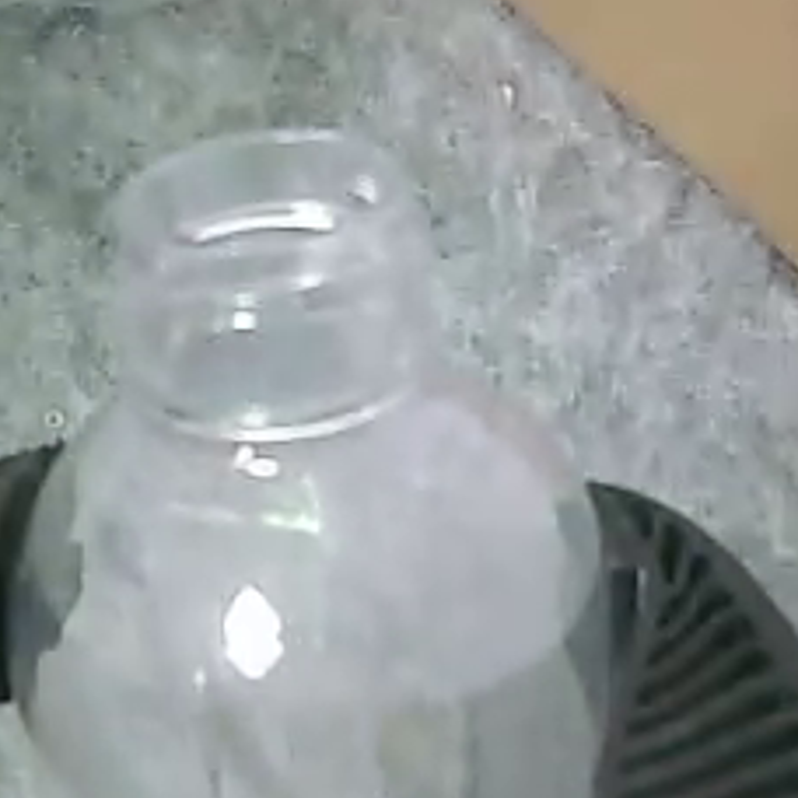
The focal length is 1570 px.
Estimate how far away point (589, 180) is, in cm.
23.5
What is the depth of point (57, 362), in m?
0.215
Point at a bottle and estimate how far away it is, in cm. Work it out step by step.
Location: (306, 624)
Endpoints: (12, 616), (603, 616)
Size in pixels = 603 − 12 = 591 px
Actual size ≈ 4.4 cm
Distance from the camera = focal length × actual size ÷ size in pixels = 1570 × 4.4 ÷ 591 = 11.7 cm
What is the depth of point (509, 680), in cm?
11.5
